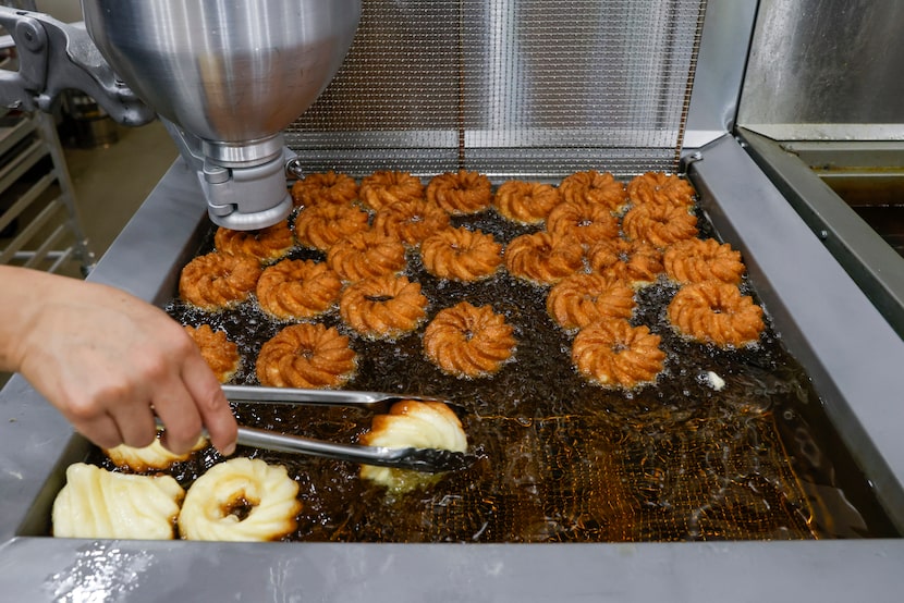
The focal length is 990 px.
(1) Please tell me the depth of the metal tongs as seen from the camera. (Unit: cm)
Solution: 67.8
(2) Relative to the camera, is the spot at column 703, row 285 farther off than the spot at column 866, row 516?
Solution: Yes
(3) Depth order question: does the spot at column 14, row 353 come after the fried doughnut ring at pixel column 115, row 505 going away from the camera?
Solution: No
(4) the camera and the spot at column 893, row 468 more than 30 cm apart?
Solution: Yes
